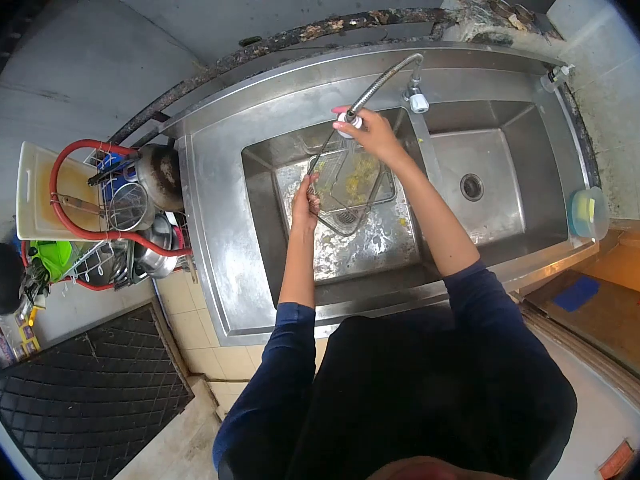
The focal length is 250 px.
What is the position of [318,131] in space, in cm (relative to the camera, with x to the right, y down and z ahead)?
(-0.5, -41.6, 87.6)

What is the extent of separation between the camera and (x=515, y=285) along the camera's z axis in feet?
1.82

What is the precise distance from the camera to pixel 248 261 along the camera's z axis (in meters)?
0.69

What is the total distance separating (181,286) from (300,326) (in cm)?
169.8

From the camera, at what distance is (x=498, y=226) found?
0.85 metres

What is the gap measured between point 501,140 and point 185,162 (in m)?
1.26

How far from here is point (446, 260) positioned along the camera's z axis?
35.0cm

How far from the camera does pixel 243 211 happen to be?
2.217ft

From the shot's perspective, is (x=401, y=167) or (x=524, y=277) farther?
(x=524, y=277)

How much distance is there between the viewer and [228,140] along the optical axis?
0.68 metres

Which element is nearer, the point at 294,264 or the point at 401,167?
the point at 401,167

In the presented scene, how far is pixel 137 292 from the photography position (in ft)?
4.70

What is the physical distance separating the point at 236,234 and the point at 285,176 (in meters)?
0.37

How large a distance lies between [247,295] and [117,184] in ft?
1.77

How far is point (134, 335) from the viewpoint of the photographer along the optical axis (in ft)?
3.92

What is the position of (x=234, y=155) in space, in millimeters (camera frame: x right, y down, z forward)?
(-256, -255, 677)

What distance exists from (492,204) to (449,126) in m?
0.37

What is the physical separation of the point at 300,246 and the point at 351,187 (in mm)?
461

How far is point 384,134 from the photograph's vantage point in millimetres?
368

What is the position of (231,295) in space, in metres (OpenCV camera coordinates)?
(-0.271, 0.168, 0.703)
